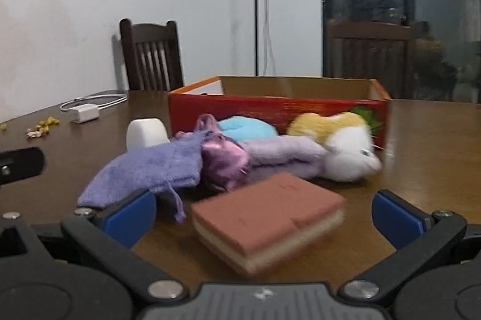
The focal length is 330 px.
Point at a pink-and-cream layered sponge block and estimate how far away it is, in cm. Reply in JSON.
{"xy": [269, 221], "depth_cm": 22.1}
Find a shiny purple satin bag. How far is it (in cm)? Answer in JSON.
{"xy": [224, 160], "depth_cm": 31.5}
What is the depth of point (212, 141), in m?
0.320
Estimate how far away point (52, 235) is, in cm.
7.4
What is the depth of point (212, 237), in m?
0.222
